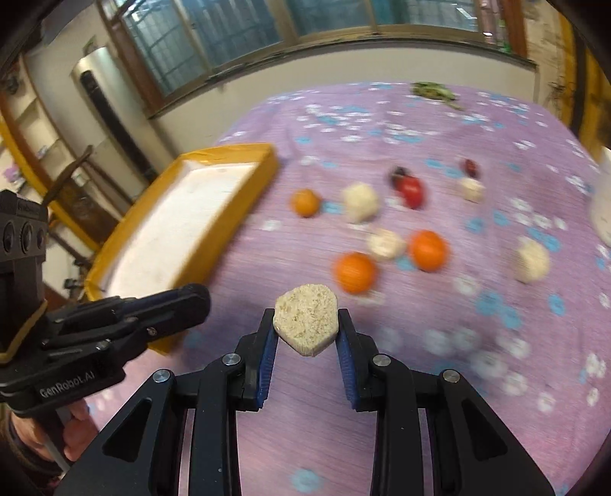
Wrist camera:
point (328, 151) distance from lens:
32.8 centimetres
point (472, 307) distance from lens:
14.9 centimetres
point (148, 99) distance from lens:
130.6 centimetres
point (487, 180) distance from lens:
21.4 centimetres
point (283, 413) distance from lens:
14.6 centimetres
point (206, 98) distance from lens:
126.5 centimetres
